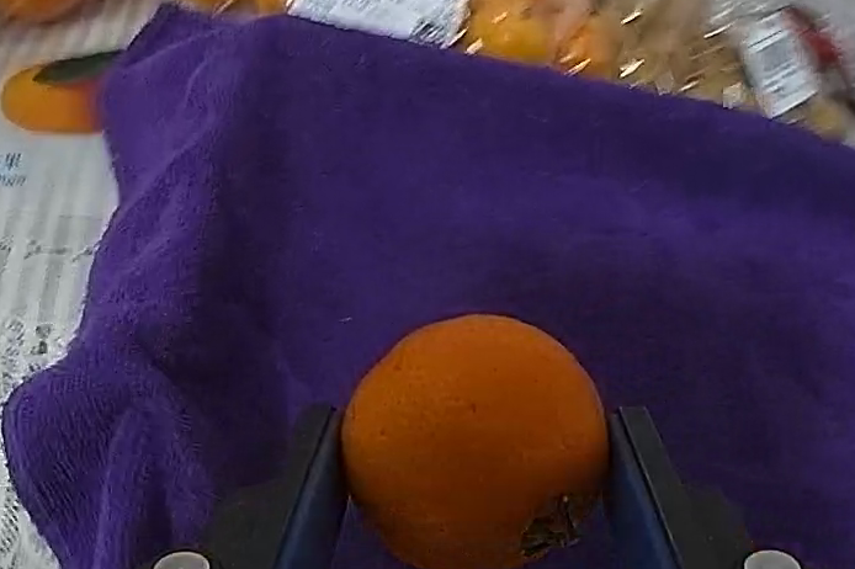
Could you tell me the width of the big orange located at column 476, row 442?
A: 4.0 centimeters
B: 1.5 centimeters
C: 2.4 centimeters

A: 4.0 centimeters

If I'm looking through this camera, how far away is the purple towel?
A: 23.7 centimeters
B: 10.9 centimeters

A: 23.7 centimeters

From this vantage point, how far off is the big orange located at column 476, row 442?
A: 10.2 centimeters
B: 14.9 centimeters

A: 10.2 centimeters

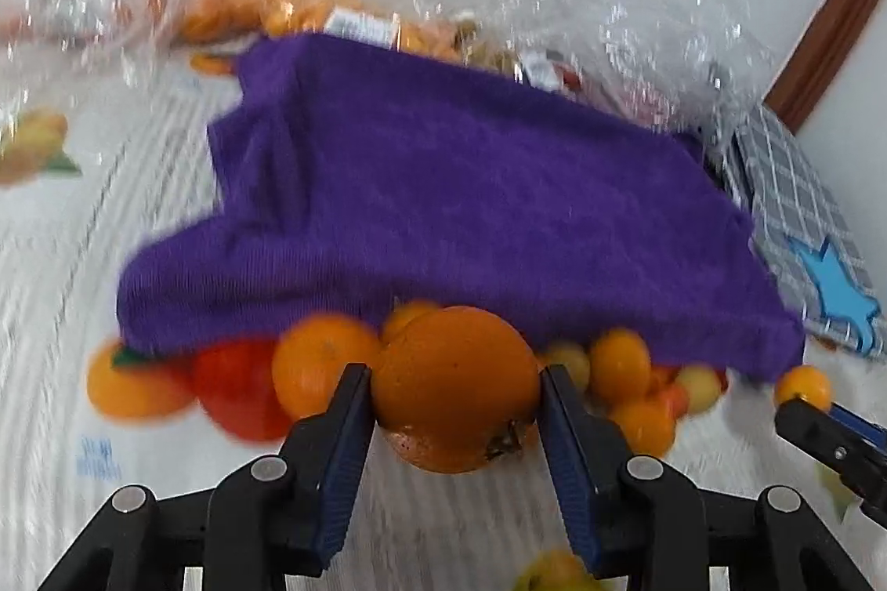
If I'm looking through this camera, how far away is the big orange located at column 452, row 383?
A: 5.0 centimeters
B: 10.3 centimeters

B: 10.3 centimeters

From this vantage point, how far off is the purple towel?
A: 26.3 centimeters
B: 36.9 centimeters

A: 26.3 centimeters

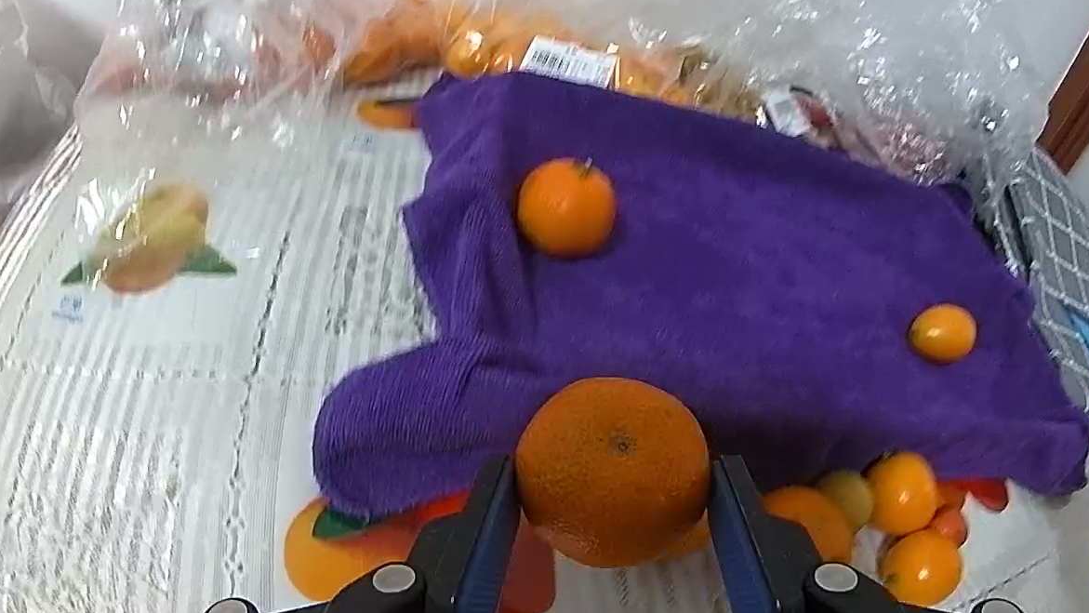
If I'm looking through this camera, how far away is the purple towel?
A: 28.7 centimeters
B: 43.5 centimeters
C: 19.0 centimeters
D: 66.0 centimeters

A: 28.7 centimeters

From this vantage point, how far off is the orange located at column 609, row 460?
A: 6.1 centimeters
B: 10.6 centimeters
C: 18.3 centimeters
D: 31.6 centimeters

B: 10.6 centimeters

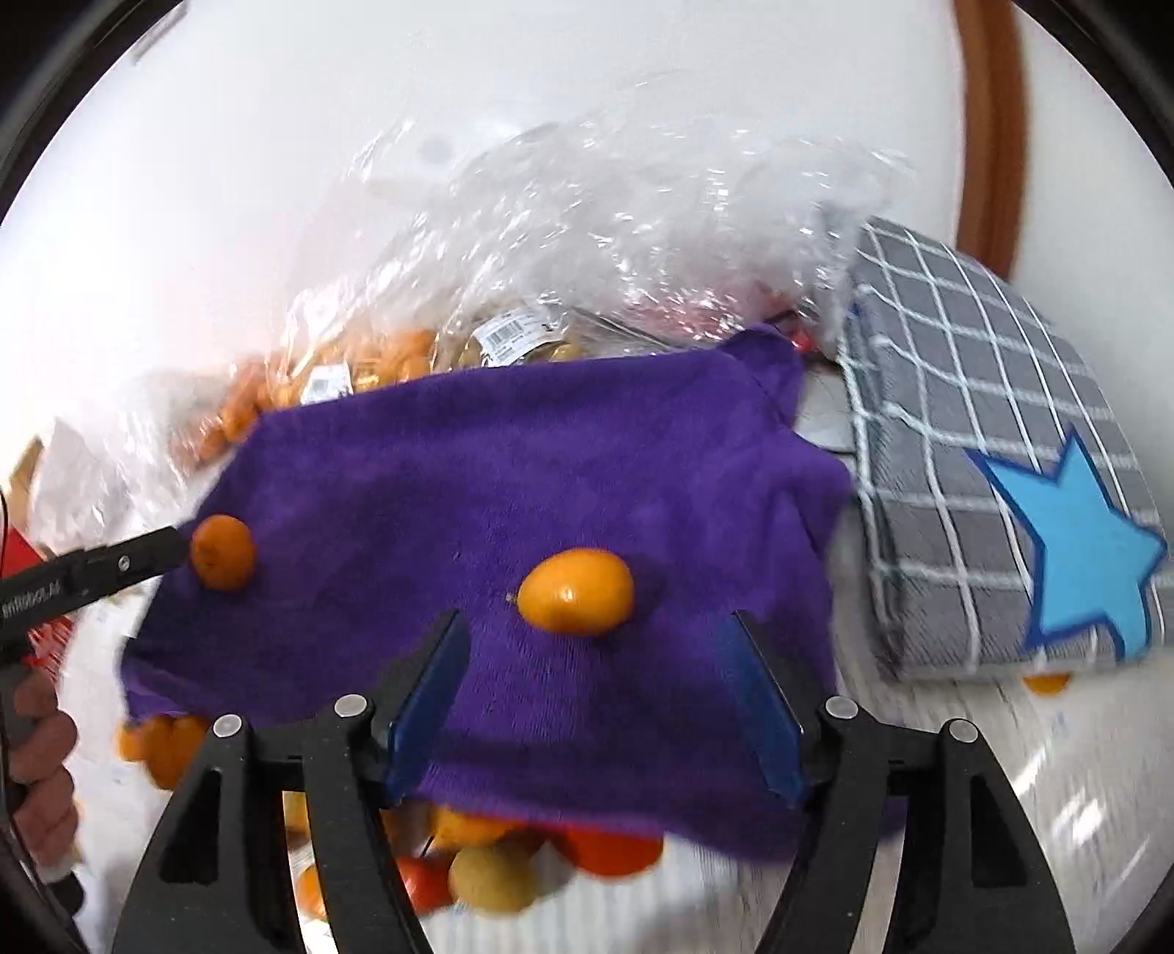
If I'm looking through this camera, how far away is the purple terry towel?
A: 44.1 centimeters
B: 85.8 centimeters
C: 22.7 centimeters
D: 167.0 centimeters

C: 22.7 centimeters

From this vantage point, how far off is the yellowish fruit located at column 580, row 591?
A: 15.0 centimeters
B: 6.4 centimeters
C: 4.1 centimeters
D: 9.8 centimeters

A: 15.0 centimeters

